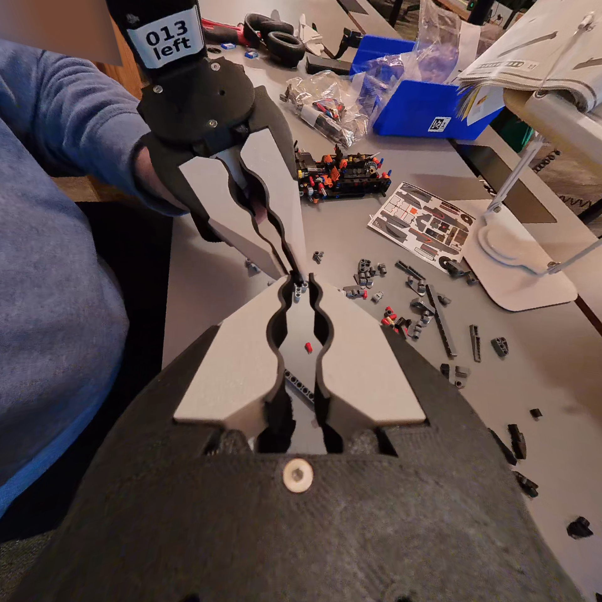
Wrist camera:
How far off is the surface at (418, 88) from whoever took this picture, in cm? 47.4
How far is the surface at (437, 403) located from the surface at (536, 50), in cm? 51.9
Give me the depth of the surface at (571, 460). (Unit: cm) 26.8
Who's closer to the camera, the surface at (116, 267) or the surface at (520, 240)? surface at (116, 267)
